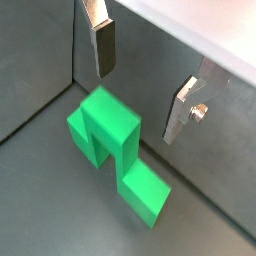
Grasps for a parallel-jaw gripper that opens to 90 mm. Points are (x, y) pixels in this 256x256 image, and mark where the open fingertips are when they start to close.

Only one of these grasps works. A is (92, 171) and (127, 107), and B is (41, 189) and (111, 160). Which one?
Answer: A

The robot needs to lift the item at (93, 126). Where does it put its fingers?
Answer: [[94, 168], [153, 138]]

